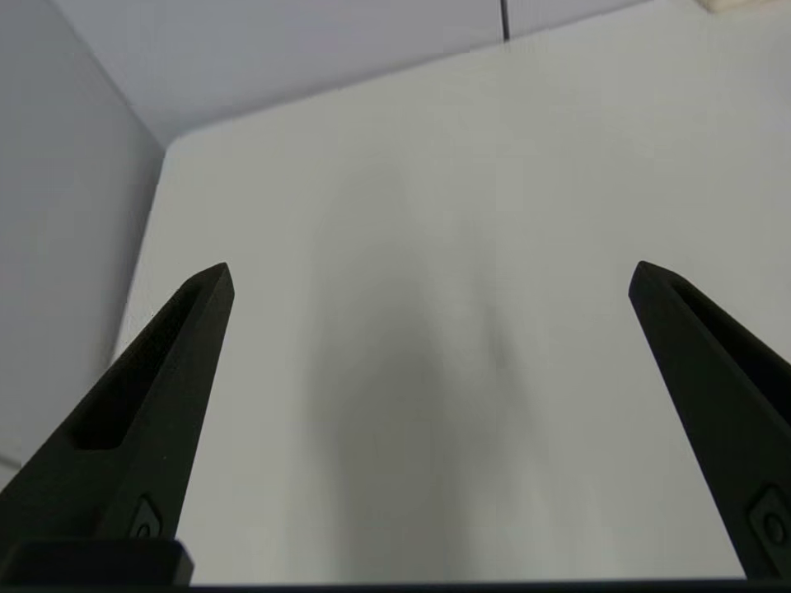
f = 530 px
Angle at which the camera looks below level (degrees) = 51 degrees
